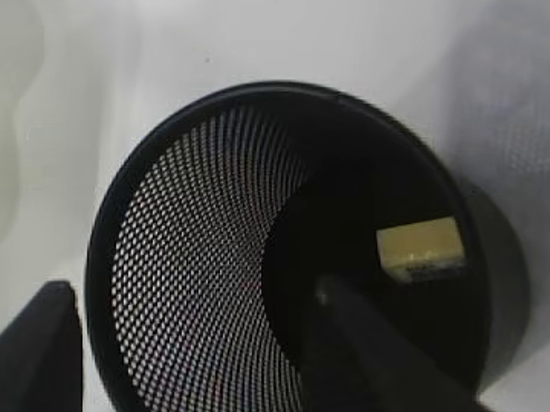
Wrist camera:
spatial distance the spot at pixel (153,122) to the spot at pixel (323,362) (cm) ... 18.5
the spot at pixel (323,362) camera range (cm) ... 10.7
distance from camera to the spot at pixel (153,122) (cm) ... 27.6
Distance (the spot at pixel (312,229), the spot at pixel (228,272)) (cm) ... 3.7
larger camera distance the spot at pixel (28,289) or the spot at pixel (312,229) ... spot at pixel (28,289)
distance between the spot at pixel (28,289) and the spot at pixel (491,206) (cm) ... 18.0
